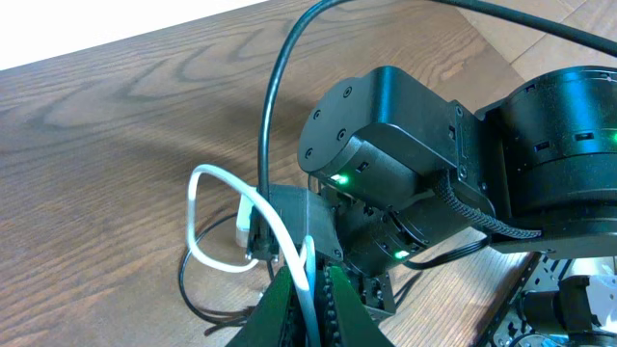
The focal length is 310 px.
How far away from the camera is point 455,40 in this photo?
0.821 meters

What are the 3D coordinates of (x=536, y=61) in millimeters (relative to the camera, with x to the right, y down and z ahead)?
(590, -295, 811)

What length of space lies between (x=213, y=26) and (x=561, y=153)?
0.596 m

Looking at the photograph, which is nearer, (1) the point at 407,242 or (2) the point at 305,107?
(1) the point at 407,242

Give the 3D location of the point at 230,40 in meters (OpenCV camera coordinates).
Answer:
(-0.150, -0.251, 0.585)

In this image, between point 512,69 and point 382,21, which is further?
point 512,69

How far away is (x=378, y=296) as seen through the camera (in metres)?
0.234

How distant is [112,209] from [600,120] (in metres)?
0.479

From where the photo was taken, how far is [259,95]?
0.554 meters

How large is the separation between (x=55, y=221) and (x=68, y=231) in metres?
0.021

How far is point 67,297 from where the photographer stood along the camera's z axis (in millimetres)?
357

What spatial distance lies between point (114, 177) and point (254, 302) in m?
0.254

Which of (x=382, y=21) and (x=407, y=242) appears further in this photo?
(x=382, y=21)

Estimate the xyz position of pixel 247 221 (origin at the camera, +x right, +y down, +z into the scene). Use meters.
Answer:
(-0.043, 0.032, 0.212)

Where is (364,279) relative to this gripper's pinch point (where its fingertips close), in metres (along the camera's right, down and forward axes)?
(0.041, 0.044, 0.137)

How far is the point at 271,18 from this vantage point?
0.640 metres

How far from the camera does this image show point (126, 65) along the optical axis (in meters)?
0.497

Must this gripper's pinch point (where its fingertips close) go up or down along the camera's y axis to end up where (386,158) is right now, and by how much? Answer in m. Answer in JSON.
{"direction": "up", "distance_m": 0.041}

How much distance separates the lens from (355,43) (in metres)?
0.689

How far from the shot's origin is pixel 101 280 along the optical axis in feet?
1.227

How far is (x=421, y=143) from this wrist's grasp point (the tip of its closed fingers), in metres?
0.081

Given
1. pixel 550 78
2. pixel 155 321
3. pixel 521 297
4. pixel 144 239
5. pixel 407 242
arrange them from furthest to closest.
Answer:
pixel 521 297, pixel 144 239, pixel 155 321, pixel 407 242, pixel 550 78

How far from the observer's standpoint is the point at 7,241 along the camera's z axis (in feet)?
1.182

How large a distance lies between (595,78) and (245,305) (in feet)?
1.343

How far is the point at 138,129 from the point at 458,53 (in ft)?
2.498

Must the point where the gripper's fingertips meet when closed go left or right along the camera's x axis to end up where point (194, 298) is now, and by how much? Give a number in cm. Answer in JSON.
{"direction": "left", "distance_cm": 14.8}

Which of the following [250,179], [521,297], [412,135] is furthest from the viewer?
[521,297]
